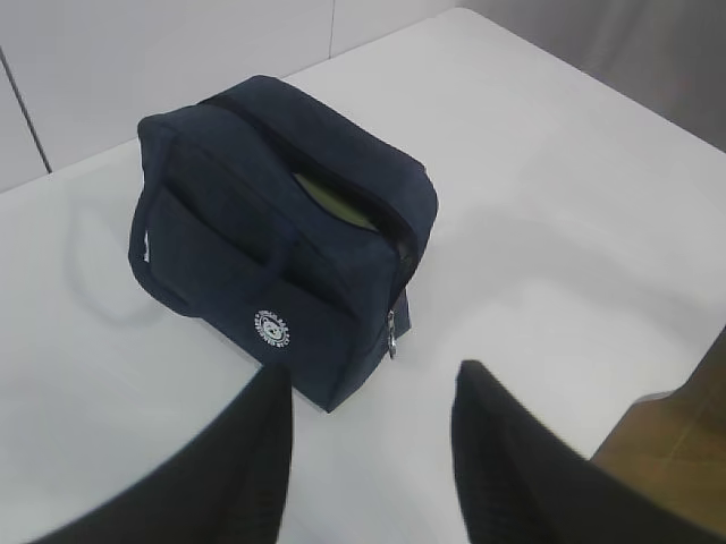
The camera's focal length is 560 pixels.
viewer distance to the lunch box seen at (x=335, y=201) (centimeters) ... 39
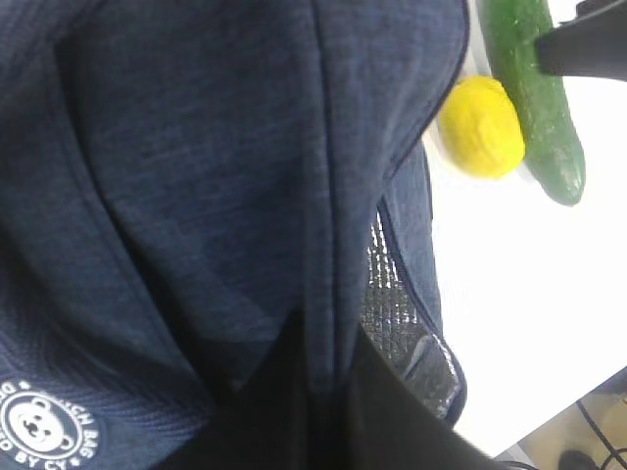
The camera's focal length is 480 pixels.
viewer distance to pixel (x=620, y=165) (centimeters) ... 39
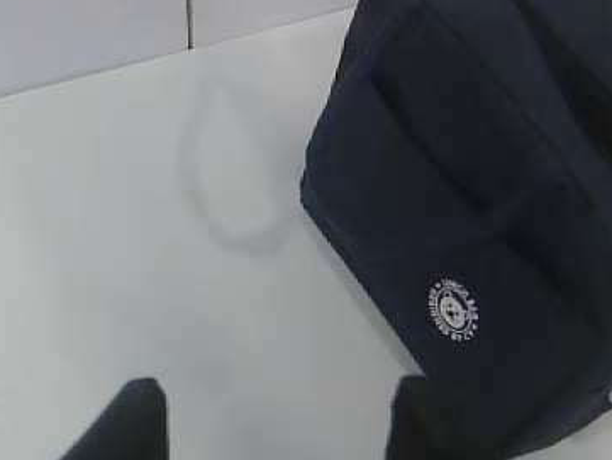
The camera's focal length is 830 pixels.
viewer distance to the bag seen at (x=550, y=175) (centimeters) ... 36
